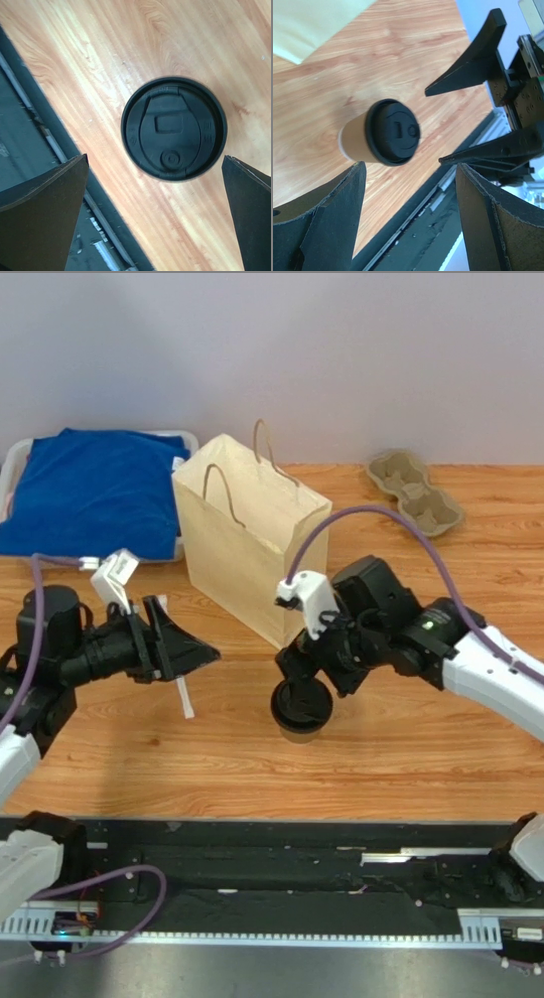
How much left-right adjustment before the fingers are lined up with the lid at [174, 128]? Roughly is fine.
16 mm right
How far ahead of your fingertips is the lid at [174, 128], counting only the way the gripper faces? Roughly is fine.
41 mm
